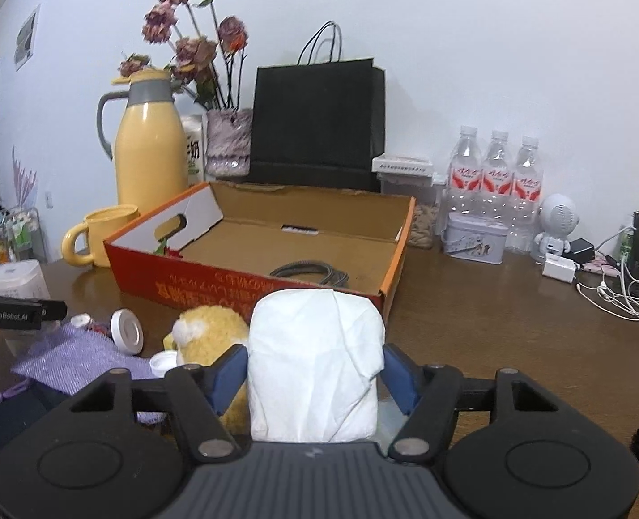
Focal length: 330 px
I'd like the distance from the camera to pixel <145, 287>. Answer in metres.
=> 0.342 m.
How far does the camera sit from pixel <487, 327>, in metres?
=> 0.329 m.
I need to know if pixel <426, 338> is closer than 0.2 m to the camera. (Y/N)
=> N.
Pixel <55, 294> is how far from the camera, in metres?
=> 0.351 m.
